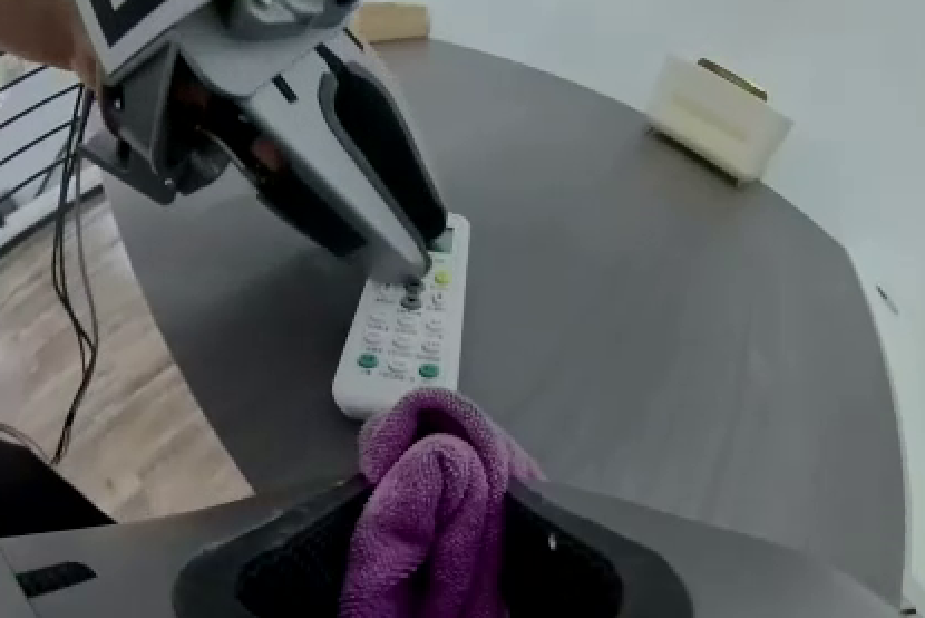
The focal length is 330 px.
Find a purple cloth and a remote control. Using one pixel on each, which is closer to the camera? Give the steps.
Purple cloth: pixel (420, 603), depth ~ 7.4 cm
Remote control: pixel (404, 340), depth ~ 14.3 cm
Comparison: 7.4 < 14.3
Answer: purple cloth
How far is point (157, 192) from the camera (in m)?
0.13
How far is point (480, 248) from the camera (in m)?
0.22
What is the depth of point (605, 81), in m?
0.56
